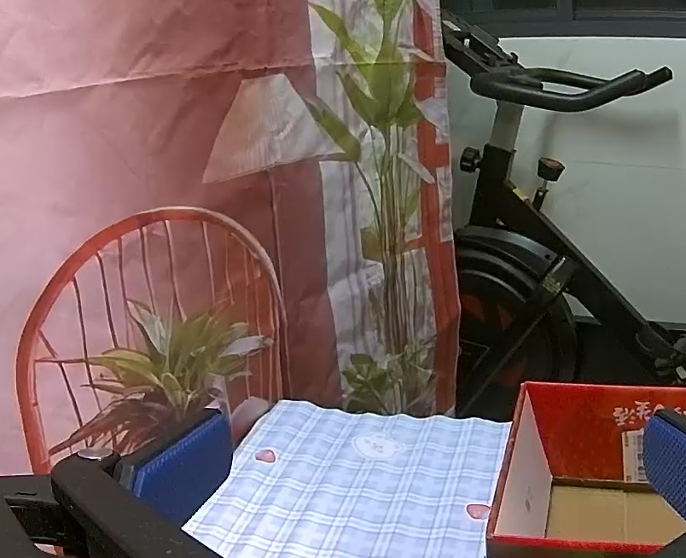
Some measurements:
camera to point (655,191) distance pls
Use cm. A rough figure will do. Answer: about 136 centimetres
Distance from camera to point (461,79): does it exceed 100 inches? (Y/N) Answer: N
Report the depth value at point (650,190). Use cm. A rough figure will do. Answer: about 137 centimetres
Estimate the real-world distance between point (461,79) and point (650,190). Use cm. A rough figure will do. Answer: about 52 centimetres
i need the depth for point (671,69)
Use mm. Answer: about 1184 millimetres
